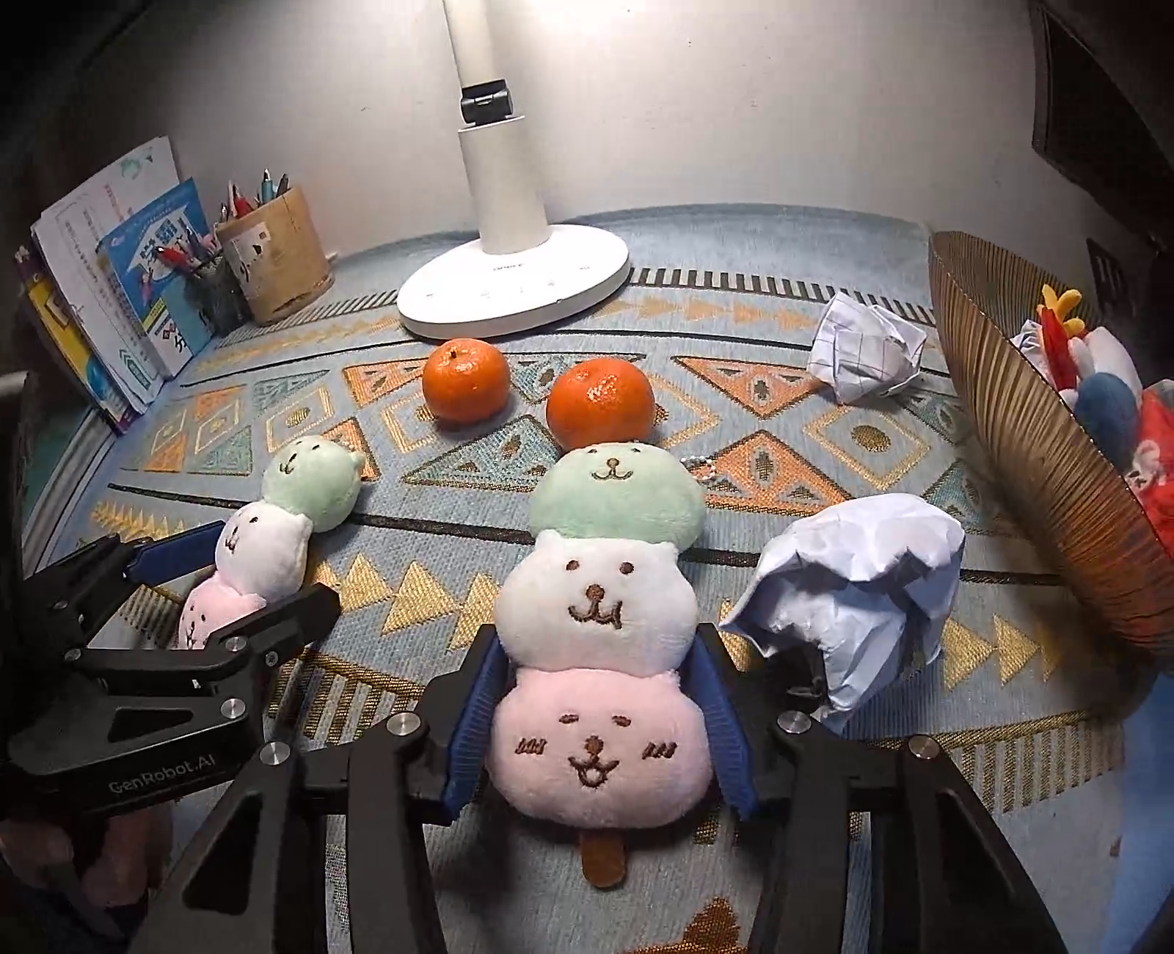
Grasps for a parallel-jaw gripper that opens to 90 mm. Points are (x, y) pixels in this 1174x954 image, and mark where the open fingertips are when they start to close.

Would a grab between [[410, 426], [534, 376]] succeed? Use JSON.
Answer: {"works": true}

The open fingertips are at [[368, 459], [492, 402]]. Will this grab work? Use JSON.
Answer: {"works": false, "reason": "finger_hits_object"}

